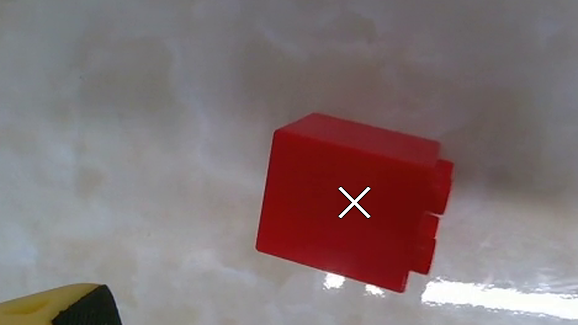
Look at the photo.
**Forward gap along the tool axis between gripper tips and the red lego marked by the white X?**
2.5 cm.

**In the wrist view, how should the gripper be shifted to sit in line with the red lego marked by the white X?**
Right 0.0 cm; up 0.8 cm.

